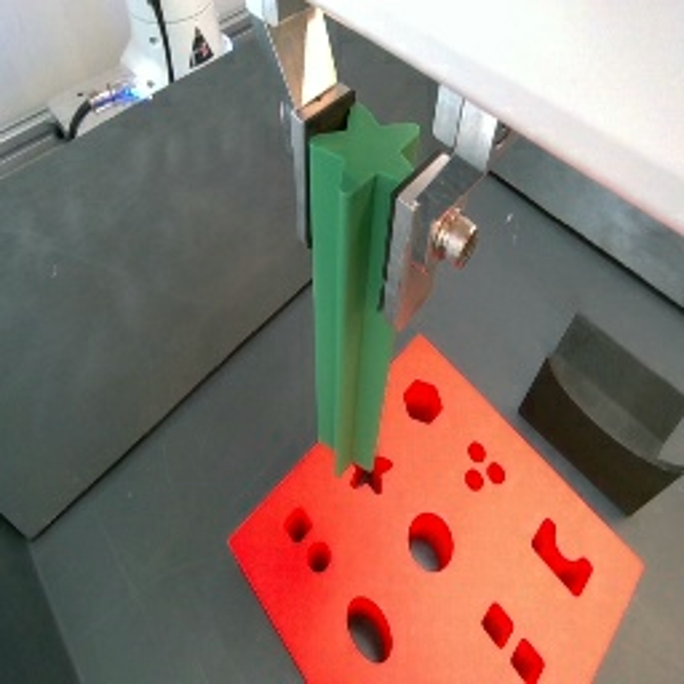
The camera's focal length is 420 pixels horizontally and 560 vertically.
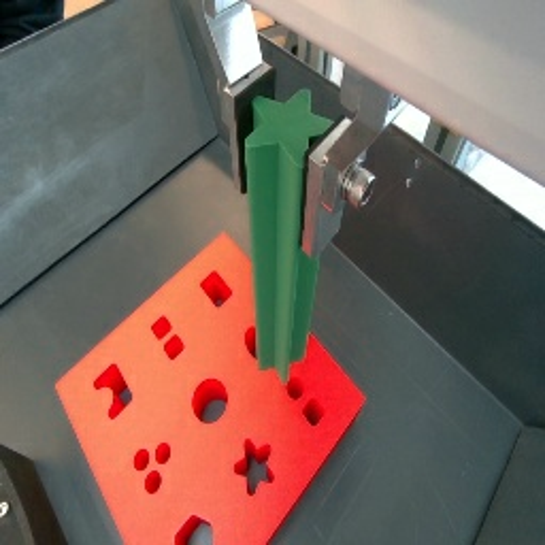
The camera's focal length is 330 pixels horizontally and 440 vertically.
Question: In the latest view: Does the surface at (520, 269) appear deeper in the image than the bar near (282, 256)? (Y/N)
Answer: Y

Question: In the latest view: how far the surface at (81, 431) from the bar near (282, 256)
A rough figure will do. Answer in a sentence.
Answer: A string stretched from the surface at (81, 431) to the bar near (282, 256) would measure 28cm.

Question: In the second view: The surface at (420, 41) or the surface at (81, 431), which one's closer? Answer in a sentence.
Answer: Comparing the surface at (81, 431) with the surface at (420, 41), the nearer to the camera is the surface at (420, 41).

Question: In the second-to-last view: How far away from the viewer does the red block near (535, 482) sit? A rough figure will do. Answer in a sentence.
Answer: Judging by eye, the red block near (535, 482) is 35cm from the camera.

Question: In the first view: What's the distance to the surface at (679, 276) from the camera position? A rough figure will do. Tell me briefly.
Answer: The surface at (679, 276) is at a depth of 49cm.

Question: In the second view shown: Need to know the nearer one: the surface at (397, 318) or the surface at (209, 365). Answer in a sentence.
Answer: Weighing the surface at (397, 318) against the surface at (209, 365) for camera distance, the nearer is the surface at (209, 365).

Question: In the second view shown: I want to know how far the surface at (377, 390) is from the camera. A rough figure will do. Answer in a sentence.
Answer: From where the picture was taken, the surface at (377, 390) is about 39cm away.

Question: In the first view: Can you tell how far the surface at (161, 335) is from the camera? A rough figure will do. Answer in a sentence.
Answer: The range from the camera to the surface at (161, 335) is 42cm.

